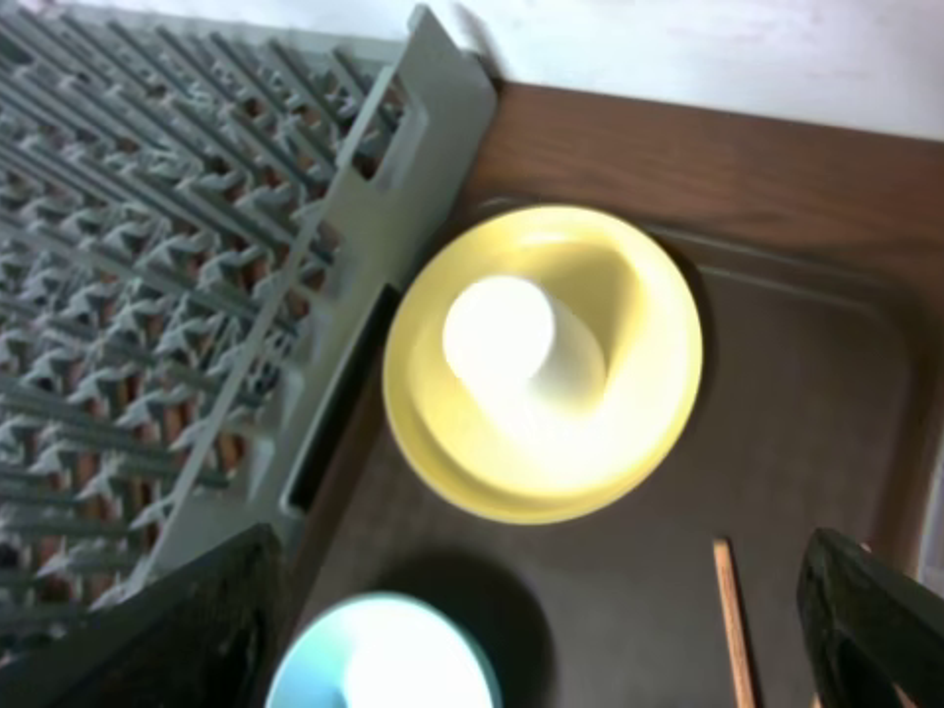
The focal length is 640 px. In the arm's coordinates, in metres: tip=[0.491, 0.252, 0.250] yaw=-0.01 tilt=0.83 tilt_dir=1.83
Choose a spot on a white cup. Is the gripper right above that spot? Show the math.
White cup: at (526, 360)
Going straight down, the gripper lands at: (677, 592)
Offset right in the image ≈ -0.053 m
Offset up in the image ≈ 0.098 m
Image right, in the arm's axes = (cos(yaw), sin(yaw)) = (cos(-0.01), sin(-0.01)) = (1.000, -0.010)
Image up, in the arm's axes = (-sin(yaw), cos(yaw)) = (0.010, 1.000)
Move = offset right × image right + offset up × image up = -0.053 × (1.000, -0.010) + 0.098 × (0.010, 1.000) = (-0.052, 0.099) m
Target = tip + move = (0.491, 0.252) + (-0.052, 0.099) = (0.439, 0.351) m
Length of the move = √((-0.052)² + 0.099²) = 0.112 m
Lined up (within 0.02 m)? 0.112 ≥ 0.02, so no
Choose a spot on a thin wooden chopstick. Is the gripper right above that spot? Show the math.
Thin wooden chopstick: at (726, 577)
Going straight down, the gripper lands at: (677, 592)
Offset right in the image ≈ 0.025 m
Offset up in the image ≈ 0.007 m
Image right, in the arm's axes = (cos(yaw), sin(yaw)) = (cos(-0.01), sin(-0.01)) = (1.000, -0.010)
Image up, in the arm's axes = (-sin(yaw), cos(yaw)) = (0.010, 1.000)
Move = offset right × image right + offset up × image up = 0.025 × (1.000, -0.010) + 0.007 × (0.010, 1.000) = (0.025, 0.007) m
Target = tip + move = (0.491, 0.252) + (0.025, 0.007) = (0.516, 0.259) m
Length of the move = √(0.025² + 0.007²) = 0.026 m
Lined up (within 0.02 m)? 0.026 ≥ 0.02, so no
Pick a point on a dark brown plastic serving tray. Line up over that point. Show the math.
Dark brown plastic serving tray: at (583, 596)
Going straight down, the gripper lands at: (677, 592)
Offset right in the image ≈ -0.048 m
Offset up in the image ≈ -0.001 m
Image right, in the arm's axes = (cos(yaw), sin(yaw)) = (cos(-0.01), sin(-0.01)) = (1.000, -0.010)
Image up, in the arm's axes = (-sin(yaw), cos(yaw)) = (0.010, 1.000)
Move = offset right × image right + offset up × image up = -0.048 × (1.000, -0.010) + (-0.001) × (0.010, 1.000) = (-0.048, -0.001) m
Target = tip + move = (0.491, 0.252) + (-0.048, -0.001) = (0.443, 0.251) m
Length of the move = √((-0.048)² + (-0.001)²) = 0.048 m
Lined up to begin with (within 0.02 m)? 0.048 ≥ 0.02, so no
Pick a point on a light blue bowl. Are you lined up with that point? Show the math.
Light blue bowl: at (380, 655)
Going straight down, the gripper lands at: (677, 592)
Offset right in the image ≈ -0.158 m
Offset up in the image ≈ -0.033 m
Image right, in the arm's axes = (cos(yaw), sin(yaw)) = (cos(-0.01), sin(-0.01)) = (1.000, -0.010)
Image up, in the arm's axes = (-sin(yaw), cos(yaw)) = (0.010, 1.000)
Move = offset right × image right + offset up × image up = -0.158 × (1.000, -0.010) + (-0.033) × (0.010, 1.000) = (-0.158, -0.031) m
Target = tip + move = (0.491, 0.252) + (-0.158, -0.031) = (0.333, 0.221) m
Length of the move = √((-0.158)² + (-0.031)²) = 0.161 m
Lined up (within 0.02 m)? 0.161 ≥ 0.02, so no
